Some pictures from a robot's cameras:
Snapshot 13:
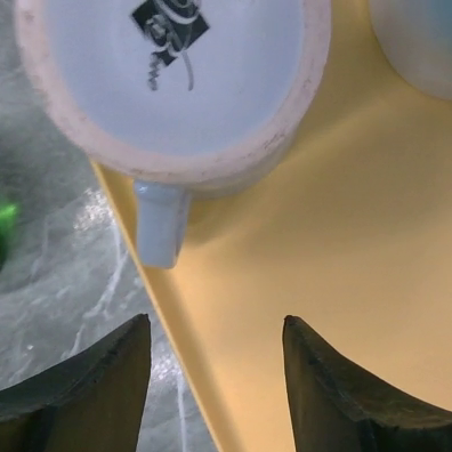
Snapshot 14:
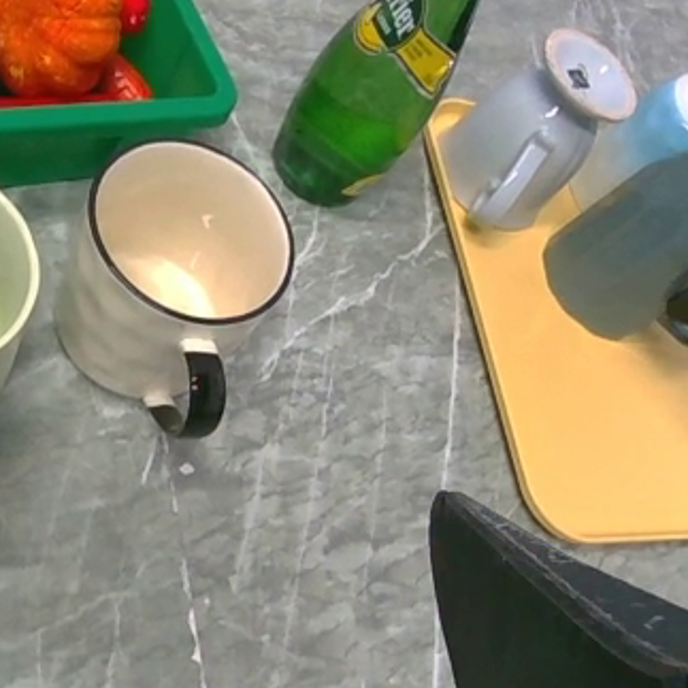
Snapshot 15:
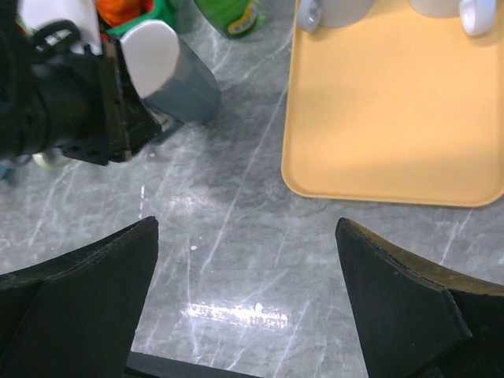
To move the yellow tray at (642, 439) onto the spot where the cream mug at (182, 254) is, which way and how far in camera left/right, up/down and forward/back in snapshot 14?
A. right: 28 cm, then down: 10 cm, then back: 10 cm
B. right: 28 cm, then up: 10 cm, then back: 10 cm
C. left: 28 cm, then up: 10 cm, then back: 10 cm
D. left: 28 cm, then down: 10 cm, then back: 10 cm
C.
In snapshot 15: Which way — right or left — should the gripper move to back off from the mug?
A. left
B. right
A.
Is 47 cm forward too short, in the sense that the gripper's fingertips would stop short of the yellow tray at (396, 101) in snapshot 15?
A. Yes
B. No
B.
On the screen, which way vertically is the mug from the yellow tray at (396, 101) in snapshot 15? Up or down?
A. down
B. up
B.
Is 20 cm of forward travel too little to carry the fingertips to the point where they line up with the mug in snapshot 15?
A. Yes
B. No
A.
